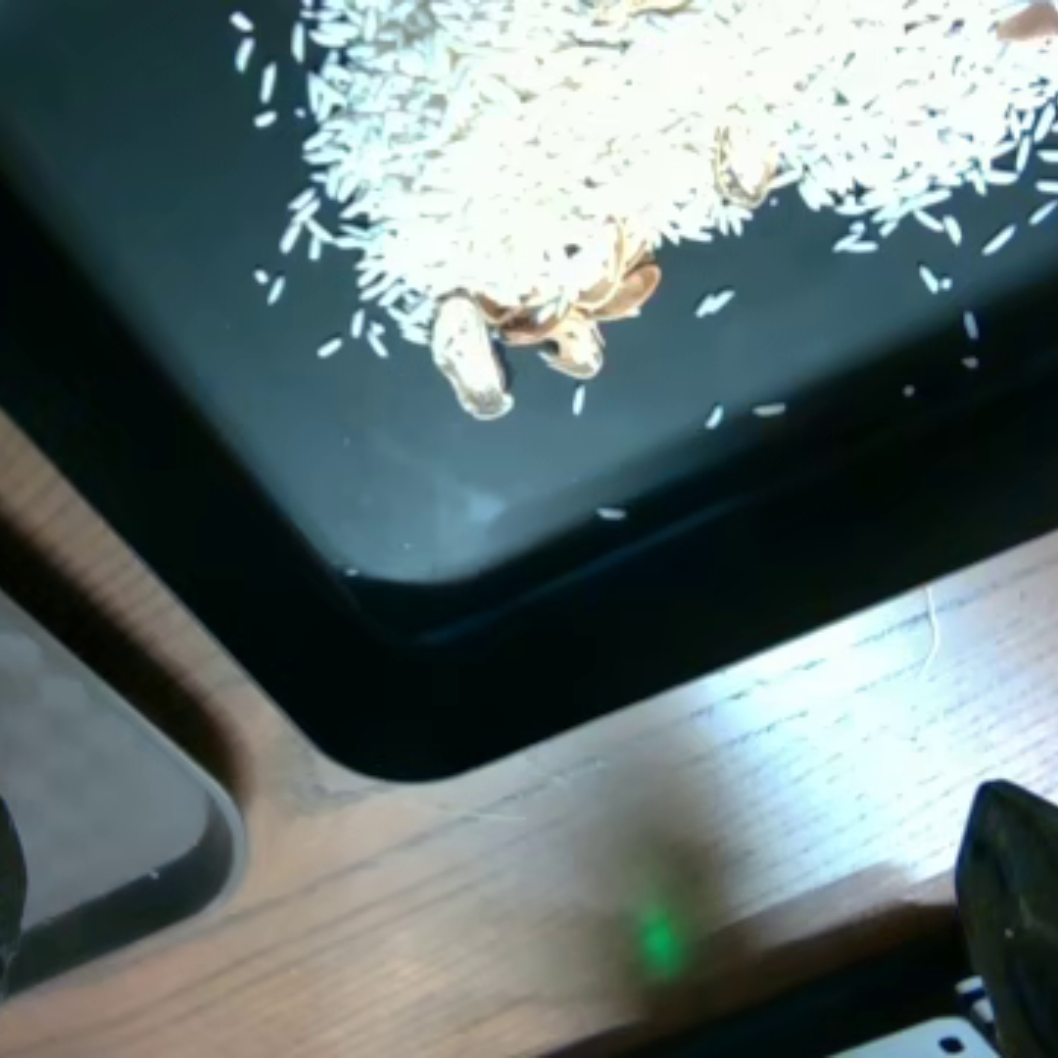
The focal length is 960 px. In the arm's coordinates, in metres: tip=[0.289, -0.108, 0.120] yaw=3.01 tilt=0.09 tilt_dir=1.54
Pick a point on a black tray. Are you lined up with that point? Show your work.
Black tray: pixel (124, 354)
Spot straight below the gripper: (468, 391)
Offset right in the picture: about -0.073 m
Offset up in the picture: about 0.009 m
Picture right, in the arm's axes = (cos(yaw), sin(yaw)) = (cos(3.01), sin(3.01)) = (-0.991, 0.131)
Picture up, in the arm's axes = (-sin(yaw), cos(yaw)) = (-0.131, -0.991)
Move = offset right * picture right + offset up * picture up = -0.073 * (-0.991, 0.131) + 0.009 * (-0.131, -0.991) = (0.071, -0.018) m
Goal = tip + move = (0.289, -0.108) + (0.071, -0.018) = (0.360, -0.126) m
Distance to move = sqrt(0.071^2 + (-0.018)^2) = 0.073 m
Lined up (within 0.02 m)? 0.073 >= 0.02, so no
